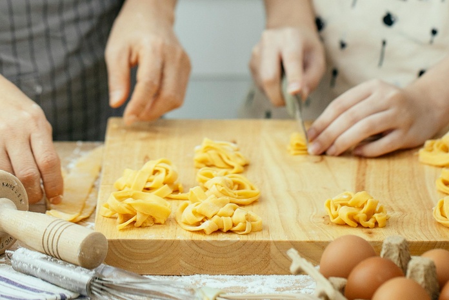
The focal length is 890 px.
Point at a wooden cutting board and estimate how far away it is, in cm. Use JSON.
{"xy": [275, 202], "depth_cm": 84.2}
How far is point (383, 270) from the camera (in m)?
0.639
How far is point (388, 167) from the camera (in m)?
0.925
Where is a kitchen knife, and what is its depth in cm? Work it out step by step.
Location: (294, 108)
Edge pixels: (282, 77), (307, 145)
Size in pixels = √((307 − 282)² + (145 − 77)²) = 72 px
True size ≈ 8.1 cm
Depth = focal length × true size / size in pixels = 890 × 8.1 / 72 = 100.1 cm
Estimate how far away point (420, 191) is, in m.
0.867
